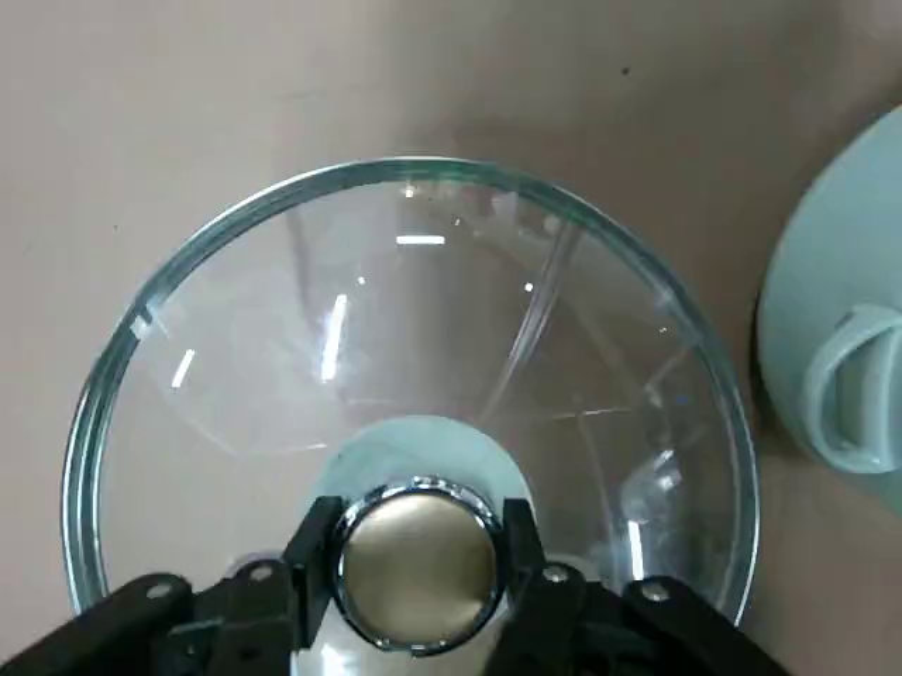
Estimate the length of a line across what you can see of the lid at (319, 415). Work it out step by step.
Real span: about 23.1 cm
Endpoints: (76, 415), (742, 415)
Apparent span = 742 - 76 = 666 px
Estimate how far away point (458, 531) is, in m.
0.132
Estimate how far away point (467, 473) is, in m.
0.145
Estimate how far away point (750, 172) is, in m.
0.308
